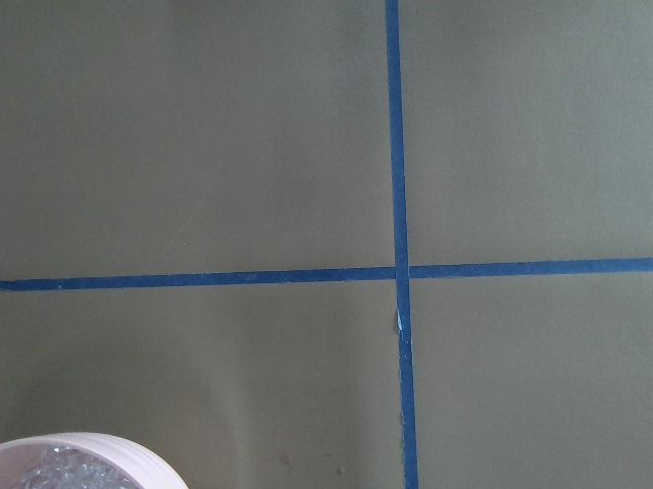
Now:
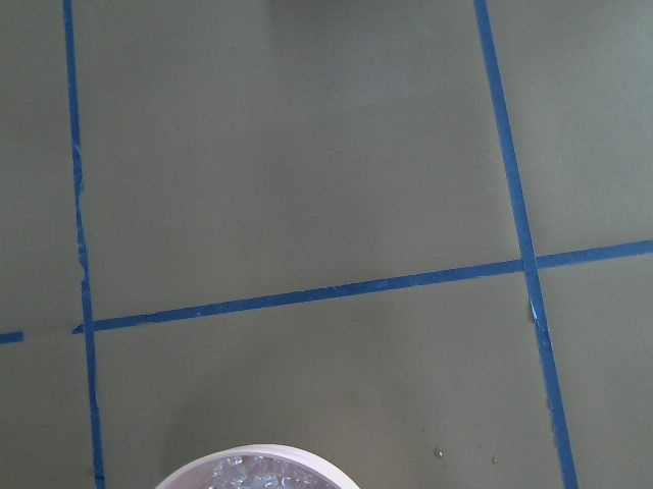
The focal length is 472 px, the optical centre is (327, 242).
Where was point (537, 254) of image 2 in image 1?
[411, 263]
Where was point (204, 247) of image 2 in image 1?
[74, 216]
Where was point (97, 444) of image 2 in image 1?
out of view
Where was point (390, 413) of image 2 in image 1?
[242, 411]
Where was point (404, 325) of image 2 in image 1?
[268, 322]
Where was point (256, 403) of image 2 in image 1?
[107, 387]
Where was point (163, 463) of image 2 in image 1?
[6, 439]
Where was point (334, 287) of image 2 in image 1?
[202, 275]
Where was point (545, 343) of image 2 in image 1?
[406, 356]
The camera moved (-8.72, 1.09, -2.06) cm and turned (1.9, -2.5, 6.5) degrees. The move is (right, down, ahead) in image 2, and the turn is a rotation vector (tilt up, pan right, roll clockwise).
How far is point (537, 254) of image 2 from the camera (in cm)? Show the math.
Match in image 1: (411, 263)
Lens distortion: small
Without the rotation = (411, 263) rotated by (-1.9, 2.5, -6.5) degrees = (435, 268)
Disparity in x = 435 − 537 = -102 px
Pixels from centre = 435 − 327 = 108 px
Depth = (focal length × move right − pixels from centre × move ahead) / disparity = (472 × (-8.72) − 108 × (-2.06)) / (-102) = (-4115.84 − (-222.48)) / (-102) = -3893.36 / (-102) = 38.2 cm
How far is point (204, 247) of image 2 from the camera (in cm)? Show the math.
Match in image 1: (74, 216)
Lens distortion: small
Without the rotation = (74, 216) rotated by (-1.9, 2.5, -6.5) degrees = (100, 259)
Disparity in x = 100 − 204 = -104 px
Pixels from centre = 100 − 327 = -227 px
Depth = (focal length × move right − pixels from centre × move ahead) / disparity = (472 × (-8.72) − (-227) × (-2.06)) / (-104) = (-4115.84 − 467.62) / (-104) = -4583.46 / (-104) = 44.1 cm
